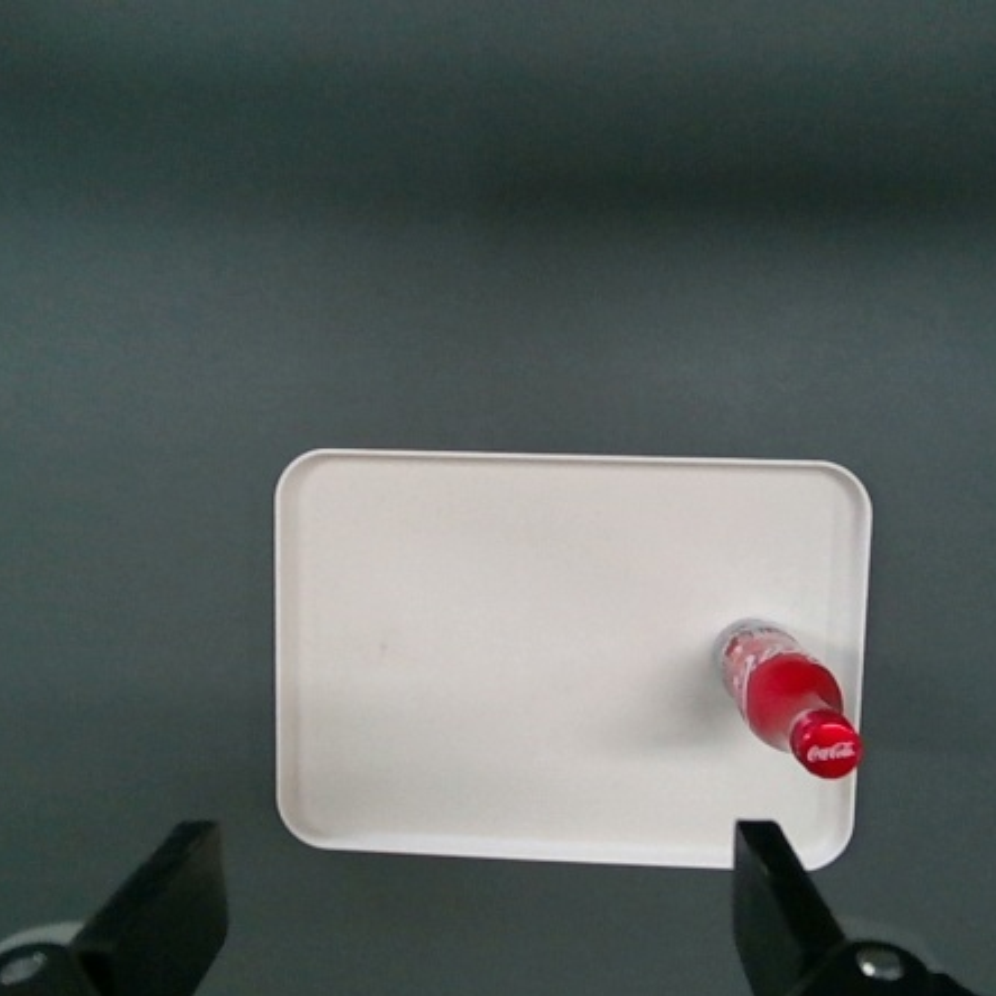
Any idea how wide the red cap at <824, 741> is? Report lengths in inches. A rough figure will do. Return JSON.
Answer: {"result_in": 1}
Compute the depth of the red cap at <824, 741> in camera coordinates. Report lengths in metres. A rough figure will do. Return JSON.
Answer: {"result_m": 0.36}
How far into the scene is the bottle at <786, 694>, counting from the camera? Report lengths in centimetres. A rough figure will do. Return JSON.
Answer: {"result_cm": 40}
